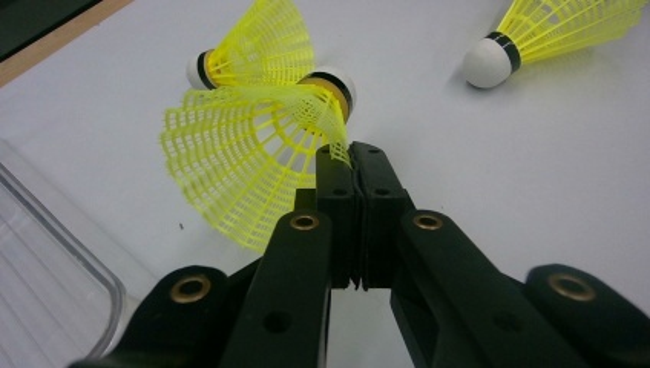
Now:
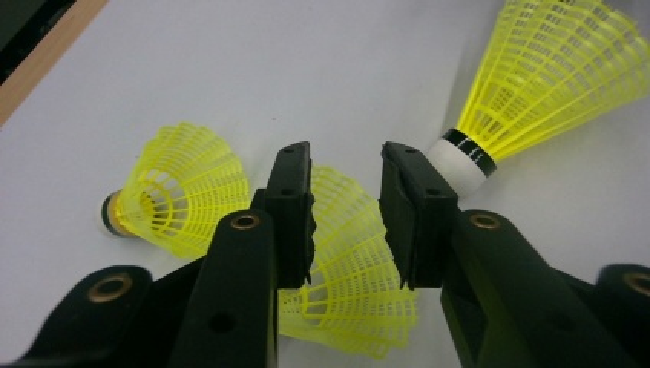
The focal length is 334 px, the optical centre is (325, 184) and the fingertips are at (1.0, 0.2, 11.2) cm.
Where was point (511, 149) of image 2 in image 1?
[536, 55]
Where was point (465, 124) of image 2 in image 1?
[506, 29]
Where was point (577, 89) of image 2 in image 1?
[593, 17]
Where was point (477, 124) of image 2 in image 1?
[516, 31]
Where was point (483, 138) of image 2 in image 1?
[518, 43]
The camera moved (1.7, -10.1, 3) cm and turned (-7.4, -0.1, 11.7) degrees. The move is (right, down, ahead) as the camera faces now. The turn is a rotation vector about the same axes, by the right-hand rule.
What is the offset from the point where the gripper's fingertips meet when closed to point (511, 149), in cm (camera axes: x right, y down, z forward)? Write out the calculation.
Match in image 1: (536, 55)
Lens distortion: small
Without the rotation = (536, 55) rotated by (7.4, 0.1, -11.7) degrees = (514, -42)
Parallax in y = -42 - 149 = -191 px
Pixels from centre = -42 - 184 = -226 px
Depth = (focal length * move down - pixels from centre * move ahead) / parallax = (334 * (-10.1) - (-226) * 3) / (-191) = (-3373.4 - (-678)) / (-191) = -2695.4 / (-191) = 14.1 cm
Right of the camera = (x - centre x) * depth / focal length = (511 - 325) * 14.1 / 334 = 7.9 cm
Down from the camera = (y - centre y) * depth / focal length = (149 - 184) * 14.1 / 334 = -1.5 cm
From the fingertips = (right, down, depth) - fingertips = (7.9, -1.5, 14.1) - (1.0, 0.2, 11.2) = (6.9, -1.7, 2.9) cm
Between the fingers? no
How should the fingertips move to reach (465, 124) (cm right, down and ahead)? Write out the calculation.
Match in image 1: (506, 29)
Lens distortion: small
Without the rotation = (506, 29) rotated by (7.4, 0.1, -11.7) degrees = (479, -65)
Parallax in y = -65 - 124 = -189 px
Pixels from centre = -65 - 184 = -249 px
Depth = (focal length * move down - pixels from centre * move ahead) / parallax = (334 * (-10.1) - (-249) * 3) / (-189) = (-3373.4 - (-747)) / (-189) = -2626.4 / (-189) = 13.9 cm
Right of the camera = (x - centre x) * depth / focal length = (465 - 325) * 13.9 / 334 = 5.8 cm
Down from the camera = (y - centre y) * depth / focal length = (124 - 184) * 13.9 / 334 = -2.5 cm
From the fingertips = (right, down, depth) - fingertips = (5.8, -2.5, 13.9) - (1.0, 0.2, 11.2) = (4.8, -2.7, 2.7) cm
Between the fingers? no
